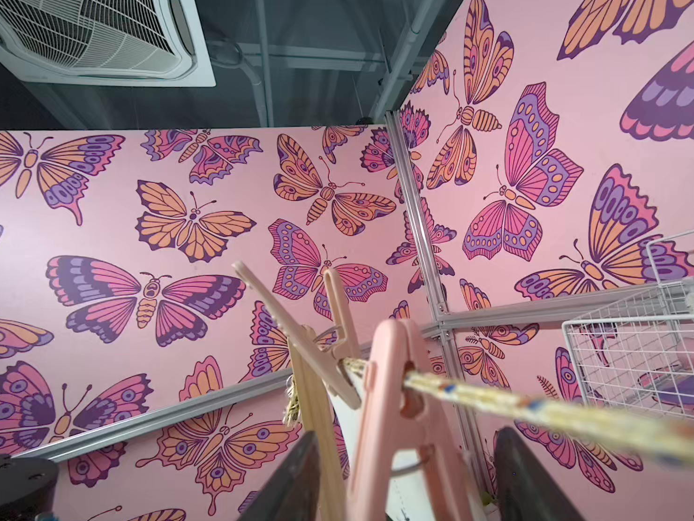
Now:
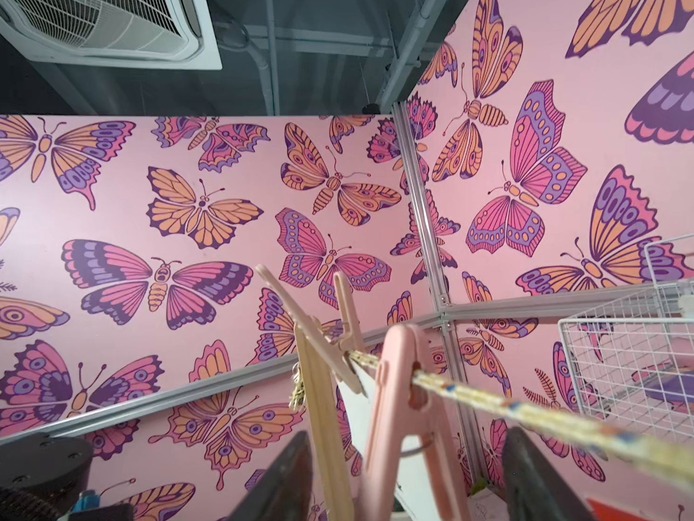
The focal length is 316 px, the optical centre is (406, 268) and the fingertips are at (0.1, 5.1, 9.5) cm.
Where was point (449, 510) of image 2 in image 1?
out of view
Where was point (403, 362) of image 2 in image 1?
[393, 361]
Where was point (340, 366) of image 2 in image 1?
[333, 376]
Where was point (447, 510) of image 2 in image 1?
out of view
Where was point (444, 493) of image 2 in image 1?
[447, 513]
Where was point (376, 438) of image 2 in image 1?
[363, 448]
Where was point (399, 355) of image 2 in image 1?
[389, 353]
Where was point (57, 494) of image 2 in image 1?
[15, 520]
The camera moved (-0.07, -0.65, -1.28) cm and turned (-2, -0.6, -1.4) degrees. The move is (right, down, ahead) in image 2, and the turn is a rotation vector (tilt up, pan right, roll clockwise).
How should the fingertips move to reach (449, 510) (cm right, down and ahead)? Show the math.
Match in image 1: out of view, so can't triangulate
Depth ≈ 9.0 cm
Right of the camera ≈ 1.2 cm
Down from the camera ≈ 6.5 cm
From the fingertips = (right, down, depth) - fingertips = (1.2, 6.5, 9.0) - (0.1, 5.1, 9.5) = (1.1, 1.4, -0.5) cm
Is that point where the fingertips would close? maybe
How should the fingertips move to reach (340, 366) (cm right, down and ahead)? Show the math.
Match in image 1: (333, 376)
Lens distortion: small
With the camera's turn undone = (333, 376) rotated by (2, 0.6, 1.4) degrees = (335, 362)
Parallax in x = 335 - 340 = -5 px, too small to triangulate
Depth ≈ 14.6 cm
Right of the camera ≈ -3.1 cm
Down from the camera ≈ 4.2 cm
From the fingertips = (right, down, depth) - fingertips = (-3.1, 4.2, 14.6) - (0.1, 5.1, 9.5) = (-3.2, -0.9, 5.1) cm
Is that point where the fingertips would close? no
